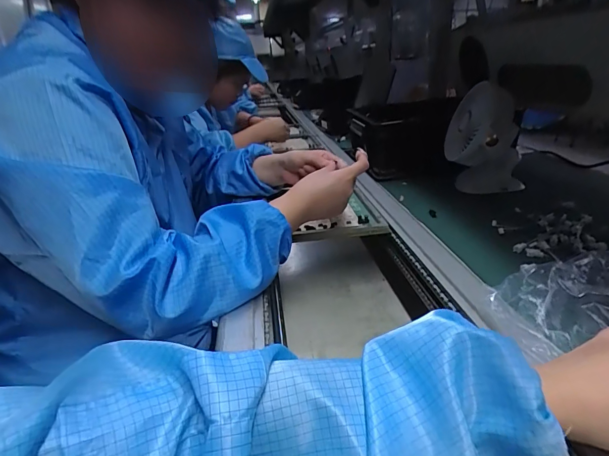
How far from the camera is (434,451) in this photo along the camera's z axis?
0.687 ft

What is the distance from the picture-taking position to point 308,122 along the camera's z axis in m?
1.682

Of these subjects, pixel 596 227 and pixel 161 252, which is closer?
pixel 161 252

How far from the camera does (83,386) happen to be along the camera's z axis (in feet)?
0.668

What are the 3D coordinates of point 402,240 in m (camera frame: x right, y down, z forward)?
(0.146, 0.018, 0.566)

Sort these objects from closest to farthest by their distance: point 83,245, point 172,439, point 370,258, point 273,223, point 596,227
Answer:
point 172,439 < point 83,245 < point 273,223 < point 596,227 < point 370,258

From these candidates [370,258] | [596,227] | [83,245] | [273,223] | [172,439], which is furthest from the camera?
[370,258]

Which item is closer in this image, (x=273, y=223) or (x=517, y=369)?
(x=517, y=369)

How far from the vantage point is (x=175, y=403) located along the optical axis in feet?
0.714

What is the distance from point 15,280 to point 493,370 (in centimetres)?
52.1

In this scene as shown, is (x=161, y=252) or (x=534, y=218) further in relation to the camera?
(x=534, y=218)

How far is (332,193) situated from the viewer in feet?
1.770

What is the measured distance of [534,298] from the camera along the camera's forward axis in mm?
386

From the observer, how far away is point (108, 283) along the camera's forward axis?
1.195ft

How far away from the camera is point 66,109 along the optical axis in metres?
0.403

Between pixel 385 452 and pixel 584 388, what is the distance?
13.3 centimetres

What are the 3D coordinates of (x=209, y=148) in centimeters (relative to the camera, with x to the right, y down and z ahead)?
(-20.1, -16.9, 80.4)

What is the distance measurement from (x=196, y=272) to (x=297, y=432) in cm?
21.9

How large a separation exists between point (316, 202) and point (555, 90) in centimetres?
38.5

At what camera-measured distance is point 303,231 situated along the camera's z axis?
600 millimetres

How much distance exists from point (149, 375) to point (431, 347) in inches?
6.77

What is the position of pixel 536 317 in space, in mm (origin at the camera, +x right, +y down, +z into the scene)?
(228, 88, 372)

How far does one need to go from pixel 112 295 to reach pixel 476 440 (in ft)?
1.061
